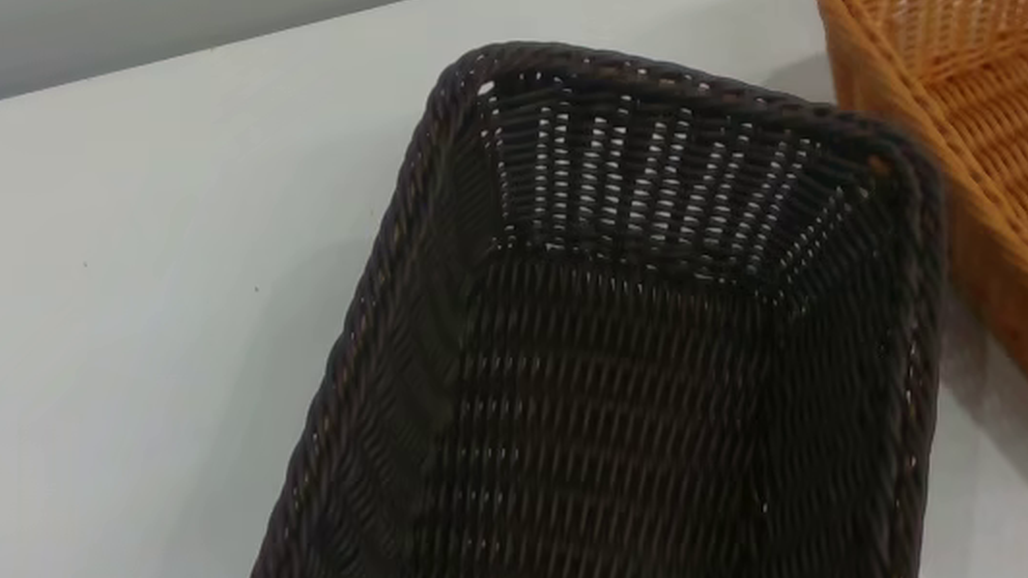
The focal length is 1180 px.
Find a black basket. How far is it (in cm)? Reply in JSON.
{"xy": [652, 449], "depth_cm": 49.1}
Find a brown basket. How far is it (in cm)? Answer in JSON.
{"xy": [978, 101], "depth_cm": 60.4}
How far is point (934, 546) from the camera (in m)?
0.492
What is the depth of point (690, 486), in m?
0.485
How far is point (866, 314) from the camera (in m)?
0.450
